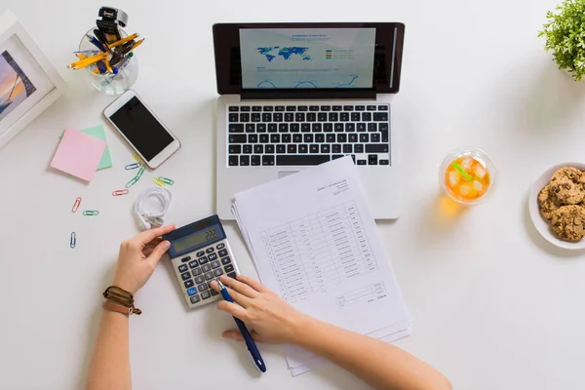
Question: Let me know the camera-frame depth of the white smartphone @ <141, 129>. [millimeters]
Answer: 1446 millimeters

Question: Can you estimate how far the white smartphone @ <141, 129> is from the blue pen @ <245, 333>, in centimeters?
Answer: 38.3 centimeters

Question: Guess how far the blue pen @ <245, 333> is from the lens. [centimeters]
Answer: 137.3 centimeters

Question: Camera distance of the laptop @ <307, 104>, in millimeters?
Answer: 1449 millimeters

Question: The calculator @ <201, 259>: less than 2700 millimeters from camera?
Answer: Yep

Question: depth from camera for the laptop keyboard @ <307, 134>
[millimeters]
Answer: 1442 millimeters

